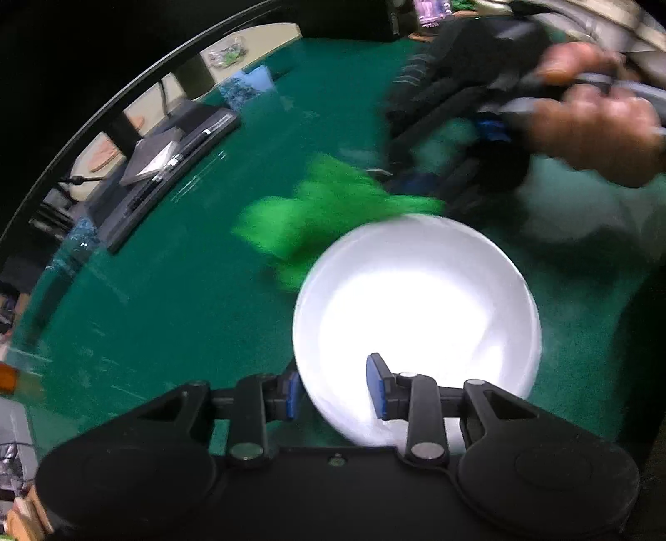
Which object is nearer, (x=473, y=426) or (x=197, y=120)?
(x=473, y=426)

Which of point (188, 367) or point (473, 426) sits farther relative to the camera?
point (188, 367)

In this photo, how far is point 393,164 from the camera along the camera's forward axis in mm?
163

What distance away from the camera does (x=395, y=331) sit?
0.525 feet

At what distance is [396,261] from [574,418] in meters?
0.157

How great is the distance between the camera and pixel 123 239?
0.293 m

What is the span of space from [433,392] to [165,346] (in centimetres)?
22.1

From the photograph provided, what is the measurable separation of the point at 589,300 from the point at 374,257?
6.54 inches

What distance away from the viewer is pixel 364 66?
35.7cm

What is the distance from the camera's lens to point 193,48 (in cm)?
25.2

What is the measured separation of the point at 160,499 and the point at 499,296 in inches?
6.40

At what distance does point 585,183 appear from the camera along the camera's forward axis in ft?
0.696

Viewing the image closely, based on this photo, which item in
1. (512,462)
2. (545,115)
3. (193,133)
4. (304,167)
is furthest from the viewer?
(193,133)

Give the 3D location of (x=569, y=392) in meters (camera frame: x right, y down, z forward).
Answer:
(0.149, 0.070, 0.151)

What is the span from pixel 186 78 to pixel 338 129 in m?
0.482

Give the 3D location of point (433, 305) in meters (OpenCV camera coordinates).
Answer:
(0.050, 0.011, 0.161)

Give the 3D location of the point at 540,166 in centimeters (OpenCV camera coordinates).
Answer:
(18.6, -11.1, 22.9)

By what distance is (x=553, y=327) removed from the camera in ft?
0.563

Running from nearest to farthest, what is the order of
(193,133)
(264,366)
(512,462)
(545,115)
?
(512,462) < (545,115) < (264,366) < (193,133)

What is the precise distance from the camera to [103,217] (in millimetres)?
310

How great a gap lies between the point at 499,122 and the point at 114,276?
0.374 meters

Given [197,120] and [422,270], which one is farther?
[197,120]

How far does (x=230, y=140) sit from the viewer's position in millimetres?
329
